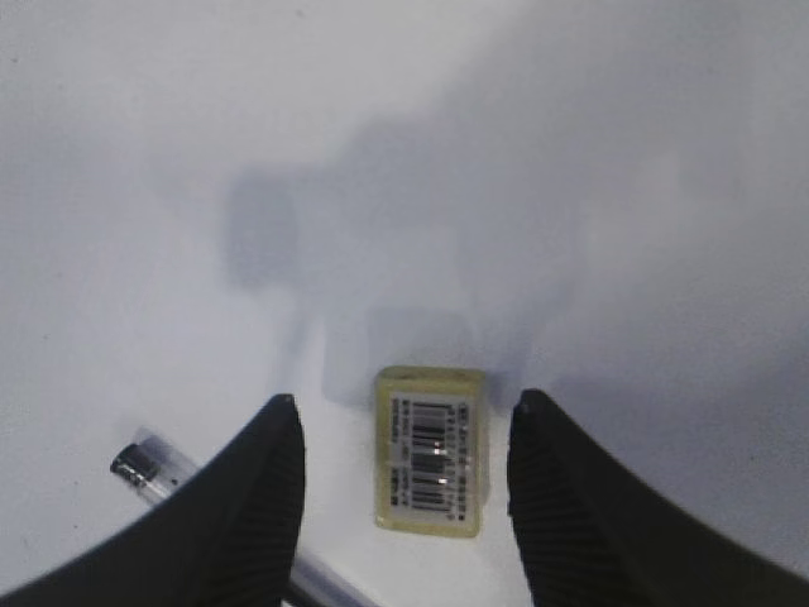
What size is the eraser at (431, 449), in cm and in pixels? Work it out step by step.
Physical size ≈ 3.3 cm
Endpoints: (431, 367), (431, 535)
Size in the image = 535 − 367 = 168 px
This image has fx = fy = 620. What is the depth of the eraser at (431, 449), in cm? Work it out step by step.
Distance from the camera = focal length × physical size ÷ size in the image = 620 × 3.3 ÷ 168 = 12.2 cm
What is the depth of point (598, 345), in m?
0.126
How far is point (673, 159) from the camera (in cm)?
12.1
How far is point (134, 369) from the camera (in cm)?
15.2
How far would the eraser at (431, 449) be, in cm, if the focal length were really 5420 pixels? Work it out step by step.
Distance from the camera = focal length × physical size ÷ size in the image = 5420 × 3.3 ÷ 168 = 106.5 cm
